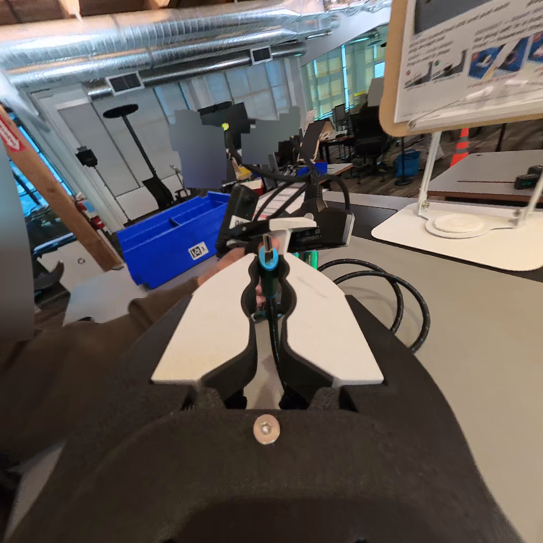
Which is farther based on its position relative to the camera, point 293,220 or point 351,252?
point 351,252

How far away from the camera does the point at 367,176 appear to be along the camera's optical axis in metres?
4.065

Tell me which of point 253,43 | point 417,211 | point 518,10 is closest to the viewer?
point 518,10

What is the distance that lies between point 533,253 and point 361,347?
380 mm

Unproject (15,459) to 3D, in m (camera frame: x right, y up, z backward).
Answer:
(-0.277, -0.203, -0.246)

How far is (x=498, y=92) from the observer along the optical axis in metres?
0.299

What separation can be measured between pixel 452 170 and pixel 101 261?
353.8cm

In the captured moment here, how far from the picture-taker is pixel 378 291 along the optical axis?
0.319m

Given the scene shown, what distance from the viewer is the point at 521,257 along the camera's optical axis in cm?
29.2

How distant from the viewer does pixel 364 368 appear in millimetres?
67

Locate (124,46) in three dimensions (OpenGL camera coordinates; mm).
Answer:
(-2246, 3439, -3483)

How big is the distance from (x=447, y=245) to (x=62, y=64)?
565.7 centimetres

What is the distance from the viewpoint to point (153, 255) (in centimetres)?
47.4

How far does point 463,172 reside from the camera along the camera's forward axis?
1528 millimetres

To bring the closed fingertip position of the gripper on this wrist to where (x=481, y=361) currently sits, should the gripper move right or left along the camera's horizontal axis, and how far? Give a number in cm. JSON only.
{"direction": "right", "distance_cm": 19.7}

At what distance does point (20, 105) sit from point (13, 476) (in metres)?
4.933

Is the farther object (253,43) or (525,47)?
(253,43)

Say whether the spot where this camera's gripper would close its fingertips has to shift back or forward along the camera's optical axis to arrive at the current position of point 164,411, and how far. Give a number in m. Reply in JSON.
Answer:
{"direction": "back", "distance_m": 0.088}

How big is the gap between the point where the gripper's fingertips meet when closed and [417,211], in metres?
0.439

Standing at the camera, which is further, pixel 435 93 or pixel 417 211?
pixel 417 211

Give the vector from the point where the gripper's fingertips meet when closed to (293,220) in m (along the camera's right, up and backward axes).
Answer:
(0.026, 0.051, -0.121)

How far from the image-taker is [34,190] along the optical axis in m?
4.402

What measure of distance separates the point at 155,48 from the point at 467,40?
562.6 cm

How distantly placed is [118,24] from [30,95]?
8.337 feet

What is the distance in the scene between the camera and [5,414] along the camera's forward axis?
0.768 feet

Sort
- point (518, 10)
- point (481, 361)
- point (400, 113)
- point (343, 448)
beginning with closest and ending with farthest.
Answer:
point (343, 448) < point (481, 361) < point (518, 10) < point (400, 113)

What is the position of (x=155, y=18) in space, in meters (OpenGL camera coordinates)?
(-1.721, 3.754, -3.377)
